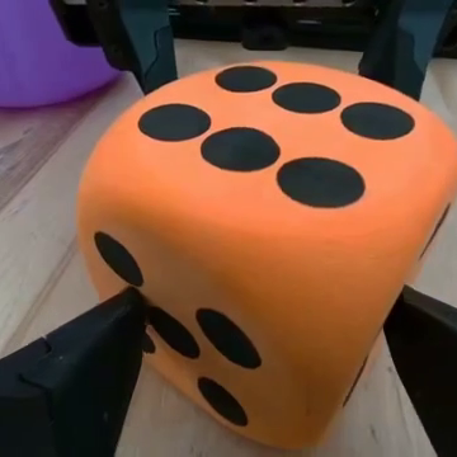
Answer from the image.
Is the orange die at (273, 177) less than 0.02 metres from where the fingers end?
No.
